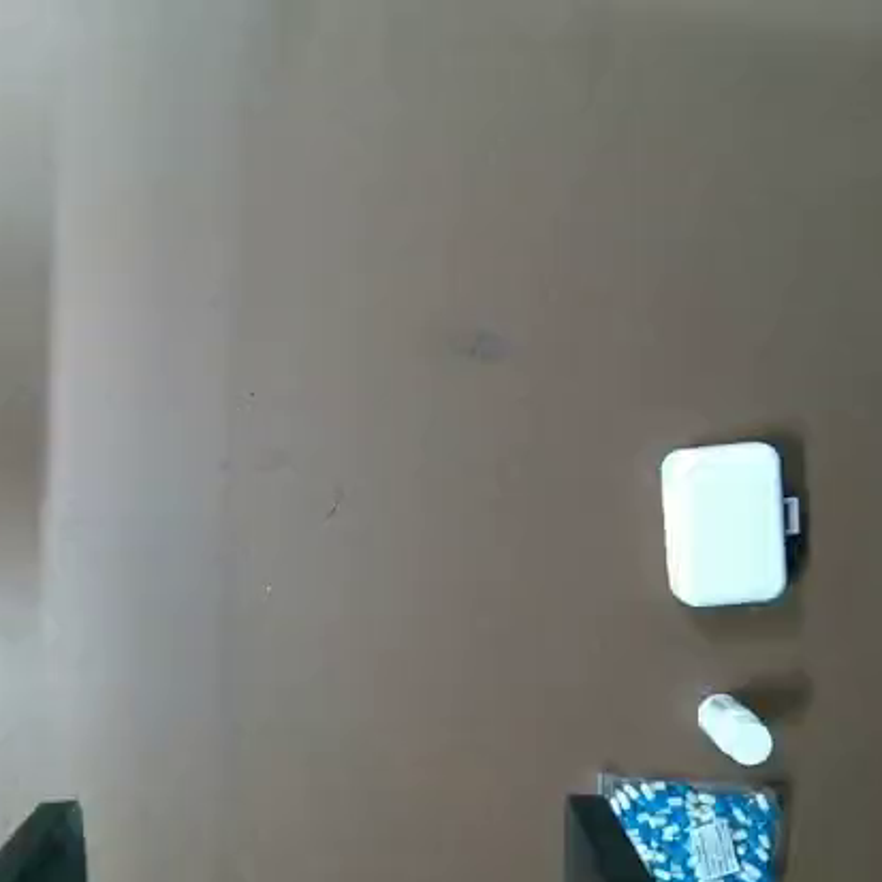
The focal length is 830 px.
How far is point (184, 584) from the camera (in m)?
0.606
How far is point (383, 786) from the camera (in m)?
0.617
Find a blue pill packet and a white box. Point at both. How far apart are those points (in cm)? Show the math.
Blue pill packet: pixel (695, 833), depth ≈ 60.0 cm
White box: pixel (725, 526), depth ≈ 54.9 cm
Offset in the image plane ≈ 22.5 cm
Depth offset = 60.0 − 54.9 = 5.1 cm
Distance = √(offset in the image plane² + depth offset²) = √(22.5² + 5.1²) = 23.1 cm
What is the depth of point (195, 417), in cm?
59.2
